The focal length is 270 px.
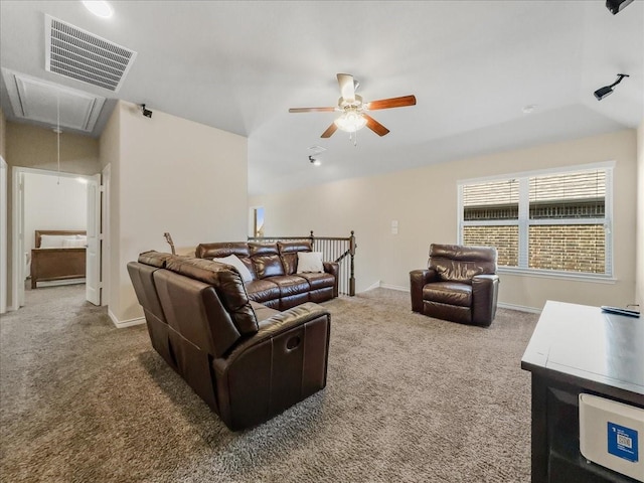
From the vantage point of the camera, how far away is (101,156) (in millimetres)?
4258

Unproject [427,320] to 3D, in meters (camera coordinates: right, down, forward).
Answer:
(1.41, 1.06, 3.56)

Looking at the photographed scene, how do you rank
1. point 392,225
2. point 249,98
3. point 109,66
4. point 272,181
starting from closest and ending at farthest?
point 109,66
point 249,98
point 392,225
point 272,181

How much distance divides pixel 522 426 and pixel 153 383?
2.54 meters

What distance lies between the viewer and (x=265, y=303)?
3.51 m

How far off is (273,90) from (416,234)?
12.2ft

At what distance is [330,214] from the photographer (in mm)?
6867

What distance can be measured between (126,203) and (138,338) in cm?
163

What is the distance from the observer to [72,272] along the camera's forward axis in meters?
5.84

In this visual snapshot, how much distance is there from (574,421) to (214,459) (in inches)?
60.4

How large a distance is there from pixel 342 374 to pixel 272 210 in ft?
22.2

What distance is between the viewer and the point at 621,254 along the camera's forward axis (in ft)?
11.1

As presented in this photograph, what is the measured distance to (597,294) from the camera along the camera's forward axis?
140 inches

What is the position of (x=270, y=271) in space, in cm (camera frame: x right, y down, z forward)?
(-85, 49, 434)

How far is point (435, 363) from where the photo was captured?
2.38 metres

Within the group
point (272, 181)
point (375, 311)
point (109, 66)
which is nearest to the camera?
point (109, 66)

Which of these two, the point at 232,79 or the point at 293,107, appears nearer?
the point at 232,79

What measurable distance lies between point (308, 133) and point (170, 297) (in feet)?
11.8

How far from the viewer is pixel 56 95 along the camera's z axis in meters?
3.14

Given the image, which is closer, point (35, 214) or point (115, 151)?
point (115, 151)

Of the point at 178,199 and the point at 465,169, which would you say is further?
the point at 465,169

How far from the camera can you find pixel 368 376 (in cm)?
215

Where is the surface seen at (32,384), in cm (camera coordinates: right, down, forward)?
(-221, 109, 202)
